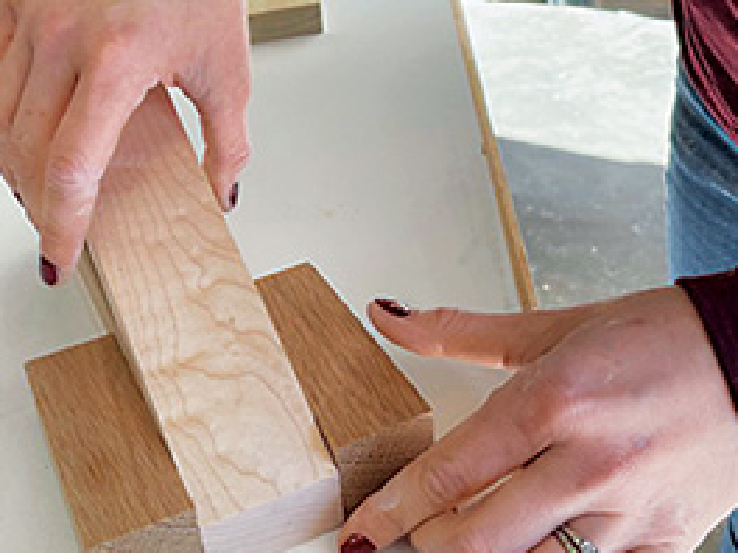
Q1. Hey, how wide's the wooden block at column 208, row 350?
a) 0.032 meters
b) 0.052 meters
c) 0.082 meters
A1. b

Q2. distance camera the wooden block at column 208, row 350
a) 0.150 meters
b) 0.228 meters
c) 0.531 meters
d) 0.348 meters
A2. c

